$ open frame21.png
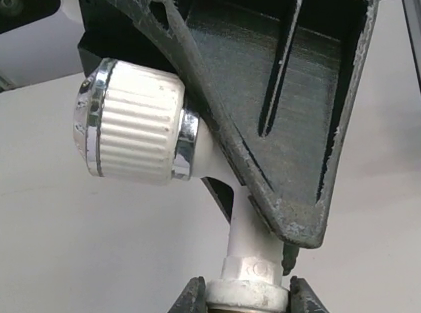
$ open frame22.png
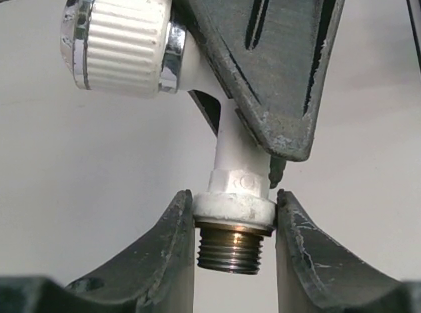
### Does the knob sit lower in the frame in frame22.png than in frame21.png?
no

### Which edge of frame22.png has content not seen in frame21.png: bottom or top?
bottom

